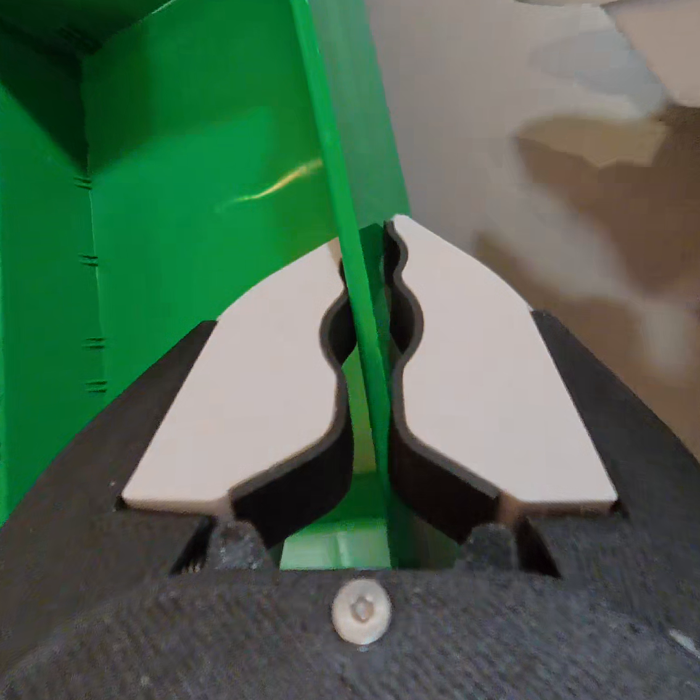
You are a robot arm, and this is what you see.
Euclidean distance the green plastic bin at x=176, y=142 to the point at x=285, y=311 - 20.3 cm.
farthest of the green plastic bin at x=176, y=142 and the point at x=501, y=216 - The green plastic bin at x=176, y=142.
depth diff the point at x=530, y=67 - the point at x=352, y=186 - 8.5 cm.
